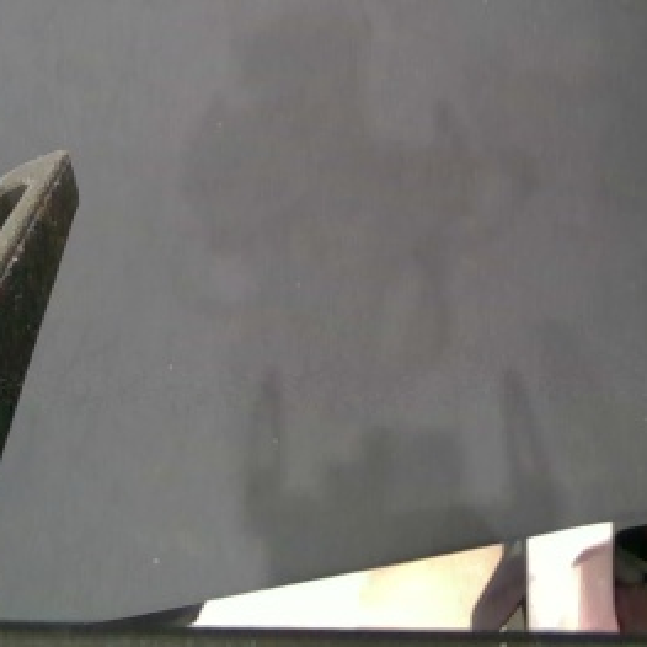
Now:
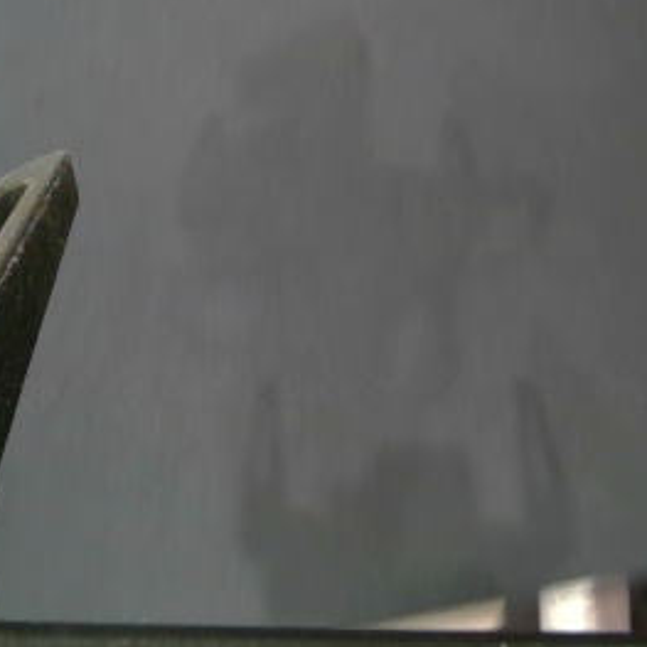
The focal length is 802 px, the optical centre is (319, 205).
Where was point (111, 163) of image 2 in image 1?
[123, 132]
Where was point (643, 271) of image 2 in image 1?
[626, 241]
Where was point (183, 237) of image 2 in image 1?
[191, 203]
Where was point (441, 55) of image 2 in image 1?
[439, 33]
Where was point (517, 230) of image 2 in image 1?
[508, 200]
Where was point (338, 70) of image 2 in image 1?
[340, 46]
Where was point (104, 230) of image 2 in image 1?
[116, 195]
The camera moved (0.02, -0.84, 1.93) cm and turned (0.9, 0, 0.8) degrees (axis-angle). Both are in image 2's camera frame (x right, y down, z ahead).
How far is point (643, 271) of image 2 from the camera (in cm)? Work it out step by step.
Match in image 1: (626, 241)
Lens distortion: small
With the camera's turn undone = (626, 241) rotated by (-0.9, 0, -0.8) degrees = (627, 249)
Shift in y = 249 - 271 = -22 px
Pixels from centre = 249 - 205 = 44 px
Depth = (focal length * move down - pixels from centre * move ahead) / shift = (802 * (-0.84) - 44 * 1.93) / (-22) = (-673.68 - 84.92) / (-22) = -758.6 / (-22) = 34.5 cm
